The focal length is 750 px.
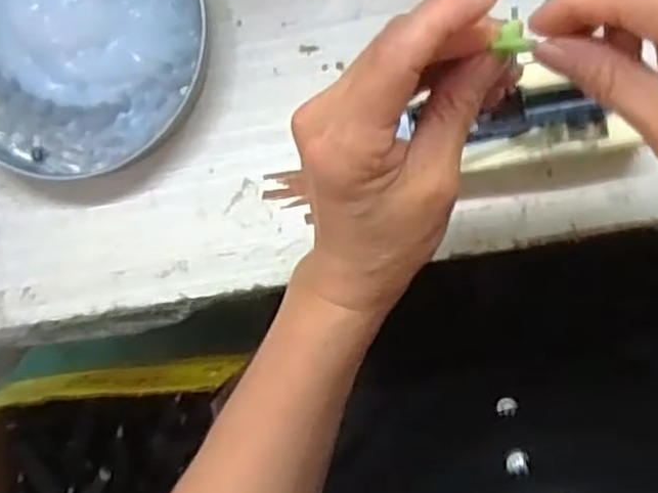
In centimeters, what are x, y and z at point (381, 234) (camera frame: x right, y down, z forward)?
(1.9, -0.4, 25.9)

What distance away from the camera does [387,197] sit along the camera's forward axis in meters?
0.25

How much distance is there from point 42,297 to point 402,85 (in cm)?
26.3

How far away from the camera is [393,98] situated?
233 mm

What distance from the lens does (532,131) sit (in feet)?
1.13

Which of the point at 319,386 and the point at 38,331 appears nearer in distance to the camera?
the point at 319,386

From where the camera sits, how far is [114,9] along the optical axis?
1.249 ft

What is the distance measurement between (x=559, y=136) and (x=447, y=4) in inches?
5.34

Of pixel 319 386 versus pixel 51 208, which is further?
pixel 51 208

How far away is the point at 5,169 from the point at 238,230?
0.438ft

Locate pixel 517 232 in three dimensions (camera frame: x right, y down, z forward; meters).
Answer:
(0.094, -0.007, 0.365)

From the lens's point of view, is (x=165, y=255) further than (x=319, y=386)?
Yes

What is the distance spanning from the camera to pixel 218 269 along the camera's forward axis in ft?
1.29

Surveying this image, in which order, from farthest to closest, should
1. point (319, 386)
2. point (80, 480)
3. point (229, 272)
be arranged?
point (80, 480)
point (229, 272)
point (319, 386)

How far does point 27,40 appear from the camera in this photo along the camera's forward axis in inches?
15.31

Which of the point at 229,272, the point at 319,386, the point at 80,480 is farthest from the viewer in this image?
the point at 80,480

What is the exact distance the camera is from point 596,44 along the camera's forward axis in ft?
0.77

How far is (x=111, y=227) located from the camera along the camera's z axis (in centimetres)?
40.3

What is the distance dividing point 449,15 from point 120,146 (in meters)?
0.23

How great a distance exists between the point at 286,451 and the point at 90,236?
170mm

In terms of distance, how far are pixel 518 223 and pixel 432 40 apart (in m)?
0.16

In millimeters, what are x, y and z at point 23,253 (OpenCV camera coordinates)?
(-164, 4, 411)

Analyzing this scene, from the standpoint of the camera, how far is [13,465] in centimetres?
86.3
